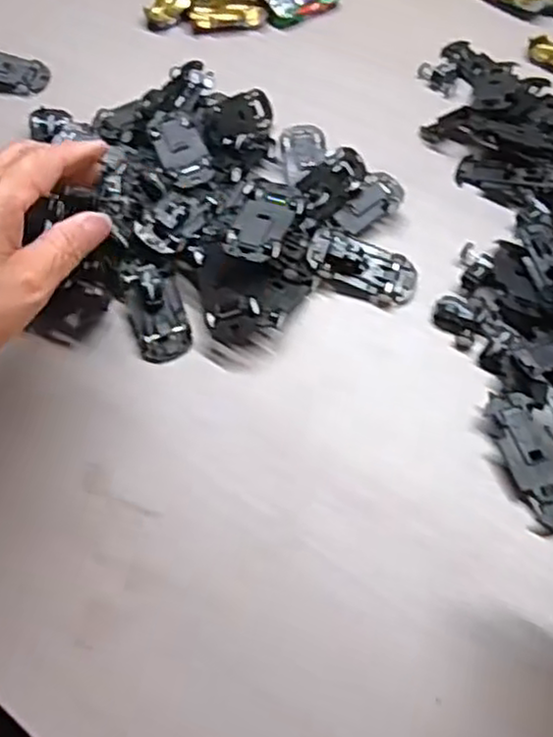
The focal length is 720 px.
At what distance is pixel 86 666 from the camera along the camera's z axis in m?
0.35

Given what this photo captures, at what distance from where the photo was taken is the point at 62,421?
0.40m

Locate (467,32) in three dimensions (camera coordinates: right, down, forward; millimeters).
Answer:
(152, -267, 540)

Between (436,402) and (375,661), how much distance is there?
129 millimetres

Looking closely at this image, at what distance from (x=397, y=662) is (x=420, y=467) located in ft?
0.29

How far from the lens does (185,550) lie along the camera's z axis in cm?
37.4

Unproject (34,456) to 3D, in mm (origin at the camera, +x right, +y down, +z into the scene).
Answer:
(-130, 44, 391)

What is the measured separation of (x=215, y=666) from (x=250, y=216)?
0.23 meters

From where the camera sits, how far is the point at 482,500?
0.39 meters

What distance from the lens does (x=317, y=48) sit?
1.774 feet

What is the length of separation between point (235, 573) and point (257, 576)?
1.1cm

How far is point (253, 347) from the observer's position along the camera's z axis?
419 millimetres

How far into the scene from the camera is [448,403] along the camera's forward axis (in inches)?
16.10

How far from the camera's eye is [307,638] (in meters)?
0.37

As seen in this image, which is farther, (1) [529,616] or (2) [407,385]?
(2) [407,385]

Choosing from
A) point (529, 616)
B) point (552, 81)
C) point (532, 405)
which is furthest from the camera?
point (552, 81)

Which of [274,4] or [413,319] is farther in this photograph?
[274,4]

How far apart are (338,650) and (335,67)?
0.40 metres

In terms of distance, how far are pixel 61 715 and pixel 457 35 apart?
1.686ft

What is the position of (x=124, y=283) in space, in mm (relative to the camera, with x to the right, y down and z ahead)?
(-90, -52, 416)

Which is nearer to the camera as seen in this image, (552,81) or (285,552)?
(285,552)

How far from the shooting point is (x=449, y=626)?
36.7cm

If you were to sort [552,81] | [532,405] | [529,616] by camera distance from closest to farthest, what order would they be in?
1. [529,616]
2. [532,405]
3. [552,81]
